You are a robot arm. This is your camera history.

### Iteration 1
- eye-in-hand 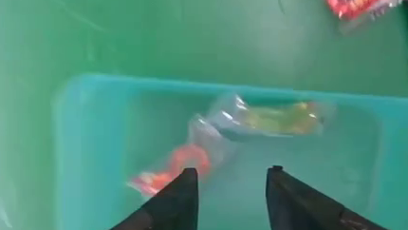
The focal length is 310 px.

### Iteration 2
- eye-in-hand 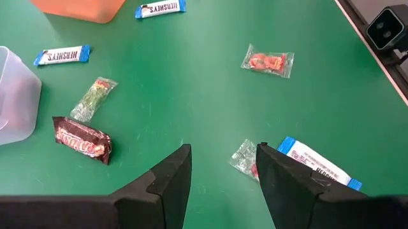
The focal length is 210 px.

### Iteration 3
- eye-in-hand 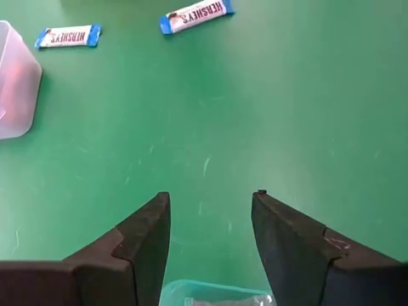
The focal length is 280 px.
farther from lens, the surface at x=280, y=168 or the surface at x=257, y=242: surface at x=280, y=168
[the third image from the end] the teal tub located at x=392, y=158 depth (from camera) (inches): 7.7
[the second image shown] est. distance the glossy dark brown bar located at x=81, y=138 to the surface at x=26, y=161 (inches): 3.7
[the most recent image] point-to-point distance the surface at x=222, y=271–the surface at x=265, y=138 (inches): 5.2
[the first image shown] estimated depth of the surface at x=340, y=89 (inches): 7.6
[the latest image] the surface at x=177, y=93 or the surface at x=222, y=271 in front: surface at x=222, y=271
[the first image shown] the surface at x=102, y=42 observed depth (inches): 8.1
